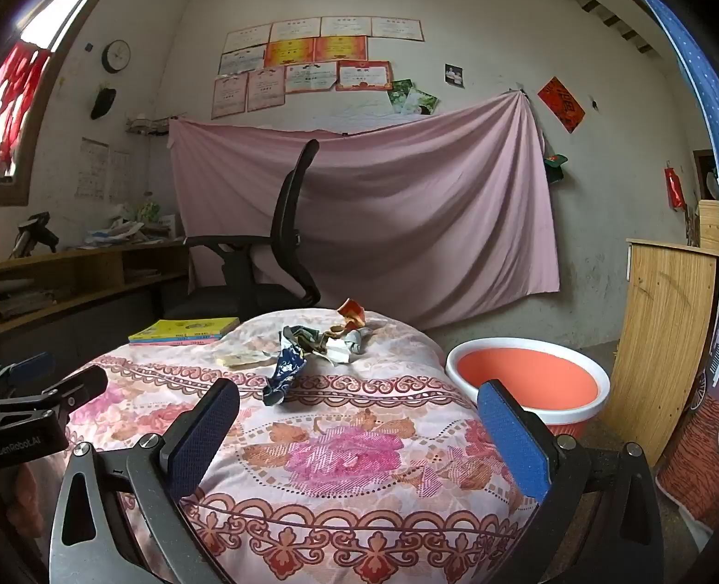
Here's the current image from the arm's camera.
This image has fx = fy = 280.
### The point at (x=396, y=130) from the point at (x=396, y=157), distance (cm)?
13.9 centimeters

### Distance, the point at (x=138, y=139) to the point at (x=171, y=218) (cm)?
55.6 centimeters

### Work out which of the point at (x=171, y=218) and the point at (x=220, y=344) is closer to the camera.
the point at (x=220, y=344)

